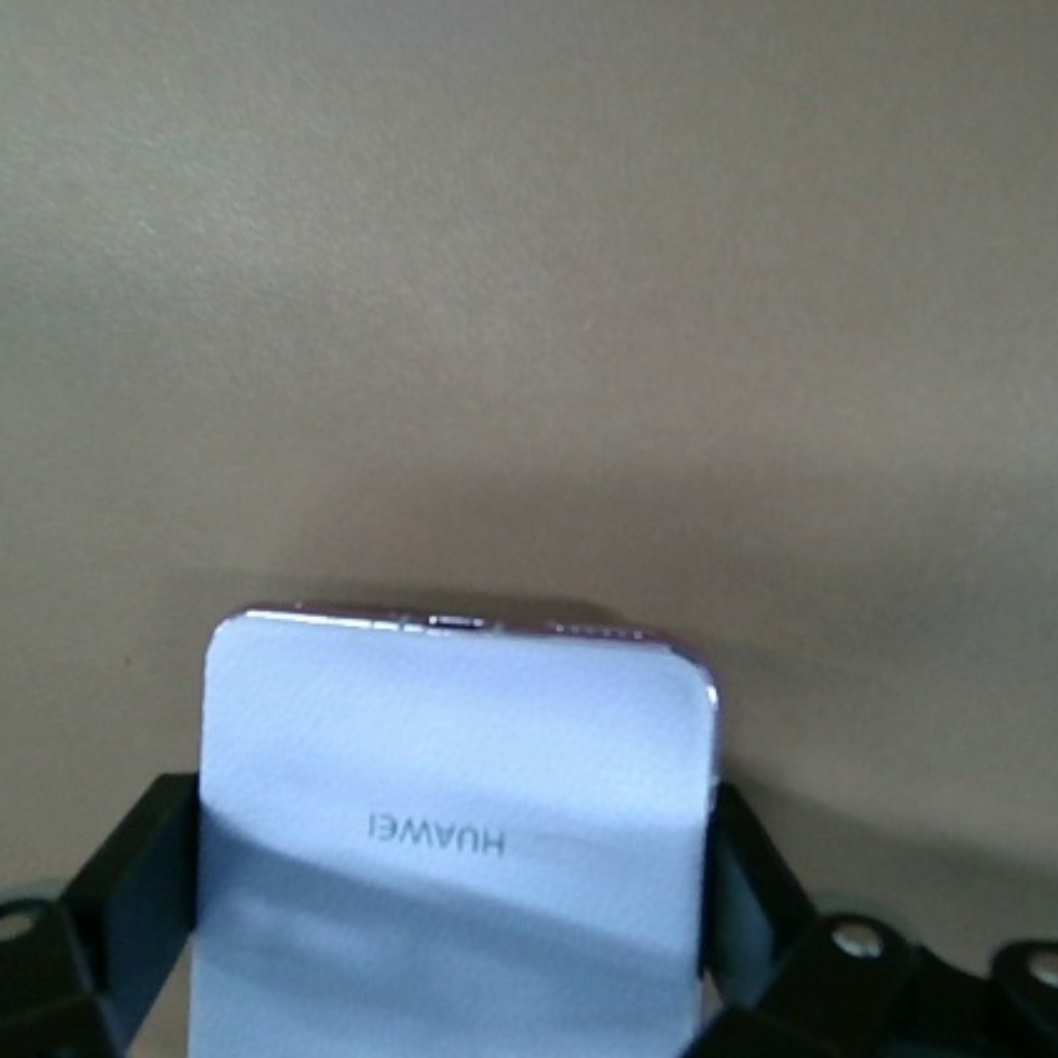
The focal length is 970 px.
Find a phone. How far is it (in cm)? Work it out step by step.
Location: (457, 802)
Opposite edges: (200, 828), (701, 849)
Size in pixels = √((701 - 200)² + (849 - 828)²) = 501 px
Physical size ≈ 7.0 cm
Depth = focal length · physical size / size in pixels = 970 · 7.0 / 501 = 13.6 cm
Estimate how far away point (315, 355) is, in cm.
15.4
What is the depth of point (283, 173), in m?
0.153
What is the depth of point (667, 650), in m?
0.130
